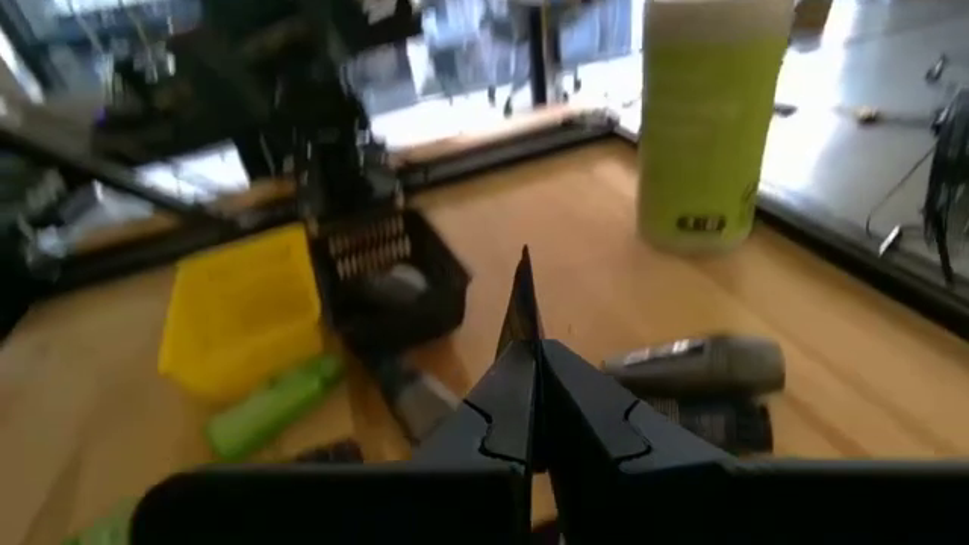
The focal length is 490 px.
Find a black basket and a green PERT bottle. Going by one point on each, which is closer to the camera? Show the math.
Black basket: pixel (374, 241), depth ≈ 48.0 cm
Green PERT bottle: pixel (715, 40), depth ≈ 33.4 cm
Depths: 33.4 < 48.0
Closer: green PERT bottle
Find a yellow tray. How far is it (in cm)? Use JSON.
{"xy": [261, 289], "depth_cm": 47.0}
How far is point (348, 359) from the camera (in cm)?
39.4
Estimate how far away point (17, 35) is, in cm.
253.3
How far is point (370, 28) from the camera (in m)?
0.324
